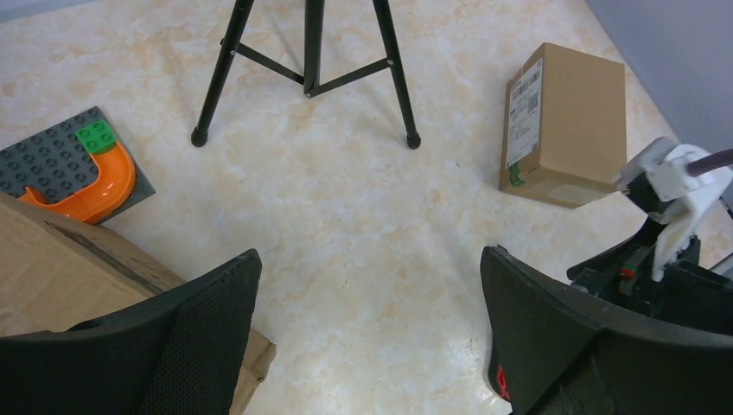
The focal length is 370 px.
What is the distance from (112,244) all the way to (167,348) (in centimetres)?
34.3

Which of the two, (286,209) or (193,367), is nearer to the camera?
(193,367)

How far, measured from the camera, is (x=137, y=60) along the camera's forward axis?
18.63 inches

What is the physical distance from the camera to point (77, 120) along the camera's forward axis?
431 millimetres

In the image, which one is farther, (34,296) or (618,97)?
(618,97)

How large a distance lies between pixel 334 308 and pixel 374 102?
28.1 centimetres

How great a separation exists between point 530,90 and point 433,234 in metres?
0.229

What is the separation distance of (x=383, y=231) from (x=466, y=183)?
0.137 metres

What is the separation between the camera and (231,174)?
459 millimetres

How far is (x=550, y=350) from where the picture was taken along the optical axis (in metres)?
0.093

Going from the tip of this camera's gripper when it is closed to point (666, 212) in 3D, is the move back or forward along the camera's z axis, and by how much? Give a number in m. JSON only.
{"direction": "forward", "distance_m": 0.058}

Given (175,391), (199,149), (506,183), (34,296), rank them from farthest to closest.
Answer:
1. (506,183)
2. (199,149)
3. (34,296)
4. (175,391)

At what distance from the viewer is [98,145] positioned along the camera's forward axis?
0.410 m

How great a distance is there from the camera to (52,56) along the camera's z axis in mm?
455

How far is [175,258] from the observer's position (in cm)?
42.4

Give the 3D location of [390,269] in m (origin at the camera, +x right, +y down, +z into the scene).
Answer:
(0.022, 0.077, 0.466)

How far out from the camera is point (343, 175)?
1.592 feet

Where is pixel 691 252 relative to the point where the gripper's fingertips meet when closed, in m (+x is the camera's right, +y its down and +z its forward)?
(0.201, 0.009, 0.083)

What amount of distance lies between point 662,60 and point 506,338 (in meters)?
0.729

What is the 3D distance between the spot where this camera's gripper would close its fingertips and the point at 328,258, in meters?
0.314

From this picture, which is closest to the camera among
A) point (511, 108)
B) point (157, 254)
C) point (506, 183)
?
point (157, 254)

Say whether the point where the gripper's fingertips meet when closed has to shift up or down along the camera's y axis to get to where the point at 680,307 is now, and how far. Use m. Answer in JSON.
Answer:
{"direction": "down", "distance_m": 0.038}

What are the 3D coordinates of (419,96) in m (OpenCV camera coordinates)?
(0.067, -0.159, 0.536)

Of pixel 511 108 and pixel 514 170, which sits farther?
pixel 511 108

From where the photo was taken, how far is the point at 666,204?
205mm

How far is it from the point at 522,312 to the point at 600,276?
166 mm

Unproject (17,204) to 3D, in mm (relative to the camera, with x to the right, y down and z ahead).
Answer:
(-252, -2, 262)
